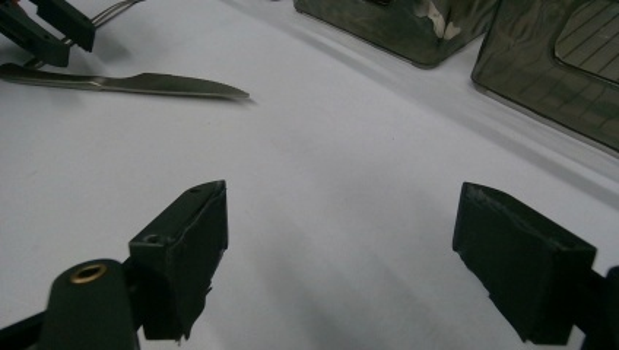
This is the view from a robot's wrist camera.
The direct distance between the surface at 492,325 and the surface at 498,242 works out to 54 mm.
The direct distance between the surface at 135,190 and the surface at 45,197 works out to 52 mm.
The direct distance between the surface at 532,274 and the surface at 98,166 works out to 211 mm.
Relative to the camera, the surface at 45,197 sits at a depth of 175 mm.
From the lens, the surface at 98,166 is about 186 mm away.
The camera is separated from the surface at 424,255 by 131 mm.
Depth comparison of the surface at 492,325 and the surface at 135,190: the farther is the surface at 135,190.
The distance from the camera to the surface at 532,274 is 67 mm.
